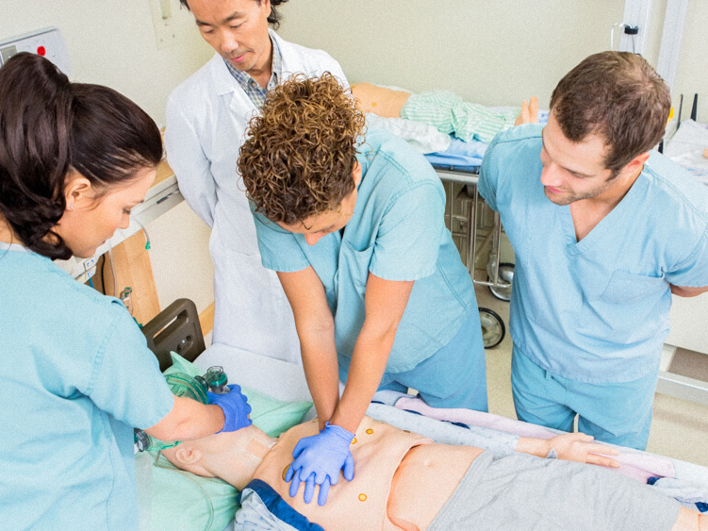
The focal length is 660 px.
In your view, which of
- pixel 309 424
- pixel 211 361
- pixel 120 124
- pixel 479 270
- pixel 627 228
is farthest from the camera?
pixel 479 270

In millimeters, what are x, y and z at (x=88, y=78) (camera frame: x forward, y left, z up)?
(2434, 941, 664)

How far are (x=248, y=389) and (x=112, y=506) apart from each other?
723 millimetres

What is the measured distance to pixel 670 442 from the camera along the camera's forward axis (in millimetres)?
2308

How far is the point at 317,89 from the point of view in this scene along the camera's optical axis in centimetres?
108

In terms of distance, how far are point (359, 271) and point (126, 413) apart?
54cm

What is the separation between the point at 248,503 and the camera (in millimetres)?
1432

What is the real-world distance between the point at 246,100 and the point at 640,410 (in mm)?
1231

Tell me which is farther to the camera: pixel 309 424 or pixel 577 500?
pixel 309 424

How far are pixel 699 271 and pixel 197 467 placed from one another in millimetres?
1205

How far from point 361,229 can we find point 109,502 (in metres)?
0.64

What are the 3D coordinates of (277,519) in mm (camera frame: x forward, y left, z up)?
(1387, 156, -524)

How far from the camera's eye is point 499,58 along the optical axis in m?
2.88

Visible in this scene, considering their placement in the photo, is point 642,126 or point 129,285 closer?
point 642,126

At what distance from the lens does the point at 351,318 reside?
58.5 inches

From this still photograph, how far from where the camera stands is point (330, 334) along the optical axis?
1474 millimetres

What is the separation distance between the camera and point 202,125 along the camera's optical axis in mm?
1695

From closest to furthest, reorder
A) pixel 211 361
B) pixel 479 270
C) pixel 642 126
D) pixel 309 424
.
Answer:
pixel 642 126
pixel 309 424
pixel 211 361
pixel 479 270

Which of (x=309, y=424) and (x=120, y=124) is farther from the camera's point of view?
(x=309, y=424)

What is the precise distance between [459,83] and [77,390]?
2.44 m

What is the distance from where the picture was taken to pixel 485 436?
154 cm

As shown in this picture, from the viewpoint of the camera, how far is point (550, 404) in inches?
63.3

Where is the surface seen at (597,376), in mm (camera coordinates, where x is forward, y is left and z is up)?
(1485, -556, -254)
